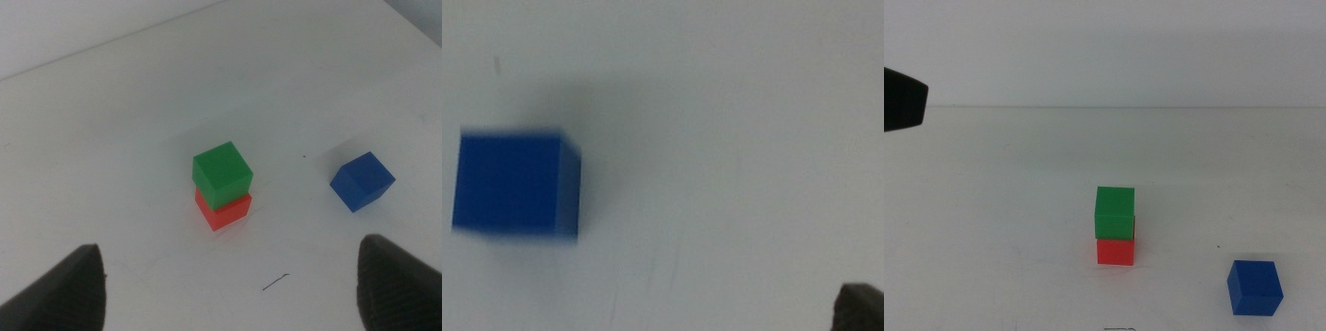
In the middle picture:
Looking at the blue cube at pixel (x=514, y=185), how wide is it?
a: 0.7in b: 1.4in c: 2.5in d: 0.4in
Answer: c
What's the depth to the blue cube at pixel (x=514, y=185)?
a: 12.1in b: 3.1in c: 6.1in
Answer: a
